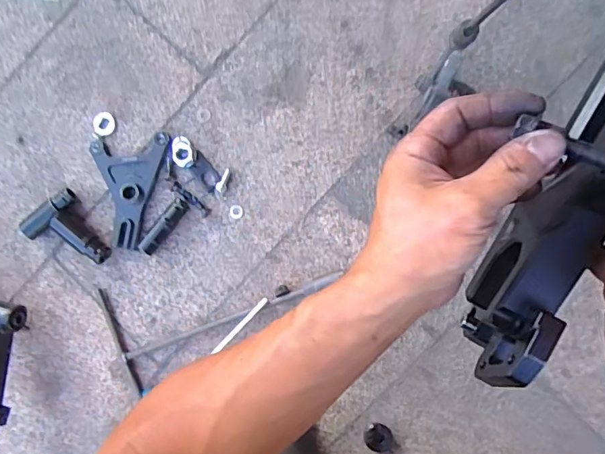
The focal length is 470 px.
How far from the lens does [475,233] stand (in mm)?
248

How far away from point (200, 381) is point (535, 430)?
0.42m

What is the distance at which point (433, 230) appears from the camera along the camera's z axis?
0.25 m

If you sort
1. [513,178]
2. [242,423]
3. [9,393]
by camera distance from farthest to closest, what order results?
[9,393] → [242,423] → [513,178]

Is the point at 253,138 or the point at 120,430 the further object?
the point at 253,138

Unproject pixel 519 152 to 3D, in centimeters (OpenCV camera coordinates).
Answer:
(10.6, -3.7, 25.4)

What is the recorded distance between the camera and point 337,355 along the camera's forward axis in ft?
0.90

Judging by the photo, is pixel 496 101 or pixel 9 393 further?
pixel 9 393

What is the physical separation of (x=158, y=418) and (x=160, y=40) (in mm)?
458

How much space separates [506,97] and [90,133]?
47.6cm

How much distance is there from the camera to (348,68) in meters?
0.56

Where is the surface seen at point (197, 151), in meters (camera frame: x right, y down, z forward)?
(-0.129, -0.090, 0.557)

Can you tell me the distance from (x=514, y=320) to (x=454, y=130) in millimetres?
115

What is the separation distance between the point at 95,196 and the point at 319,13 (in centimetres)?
34.6

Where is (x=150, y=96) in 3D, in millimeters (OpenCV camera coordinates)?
(-190, -161, 567)

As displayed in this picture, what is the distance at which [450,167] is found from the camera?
0.30 m

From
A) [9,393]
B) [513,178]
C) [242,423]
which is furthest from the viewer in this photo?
[9,393]

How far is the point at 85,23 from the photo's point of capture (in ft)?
1.87

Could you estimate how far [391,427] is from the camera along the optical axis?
21.13 inches

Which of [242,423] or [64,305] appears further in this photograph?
[64,305]

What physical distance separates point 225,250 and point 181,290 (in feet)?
0.24

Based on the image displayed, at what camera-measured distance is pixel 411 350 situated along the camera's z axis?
1.779ft

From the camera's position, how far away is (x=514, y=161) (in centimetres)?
25.2
